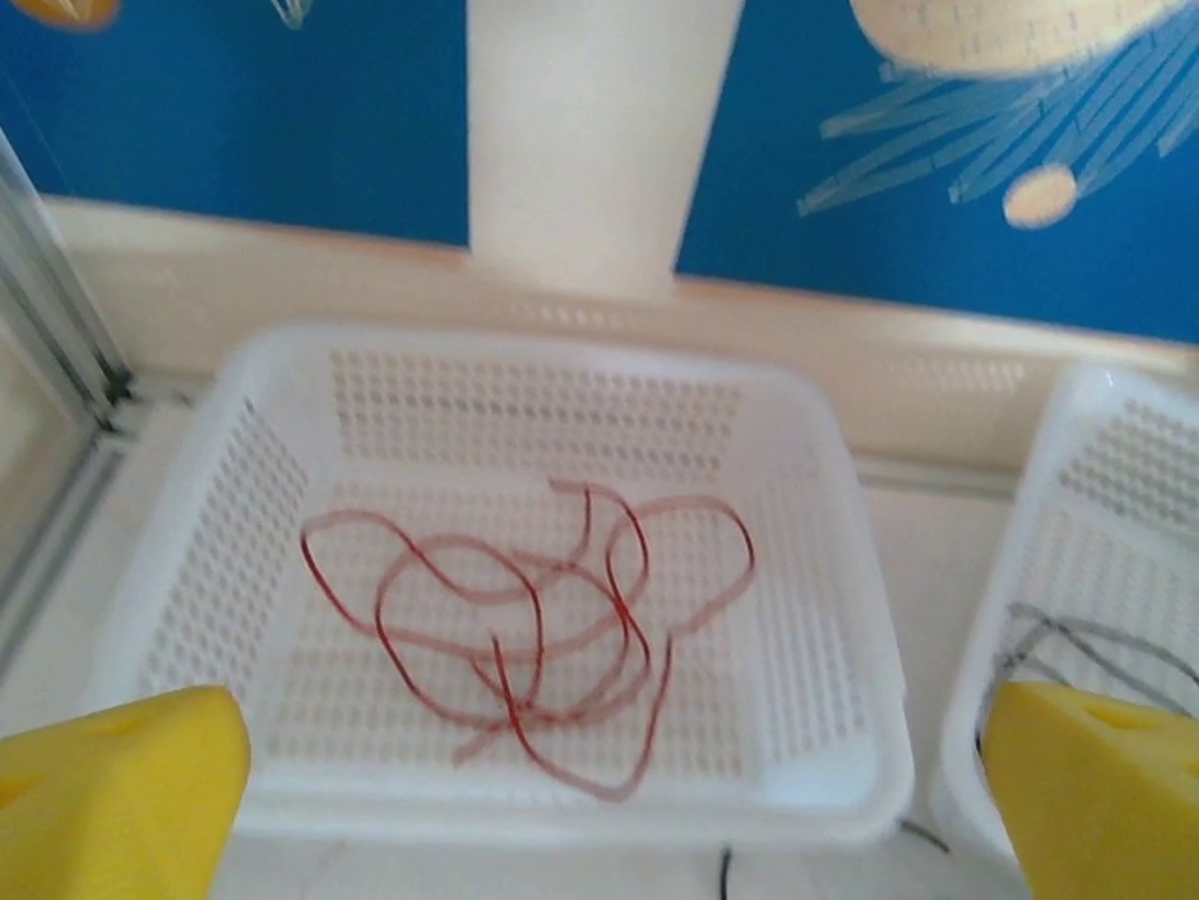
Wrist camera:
Edge to edge, how wide is the white basket at x=435, y=430?
Answer: about 355 millimetres
Estimate the camera's range to the white basket at x=435, y=430.
Answer: about 470 millimetres
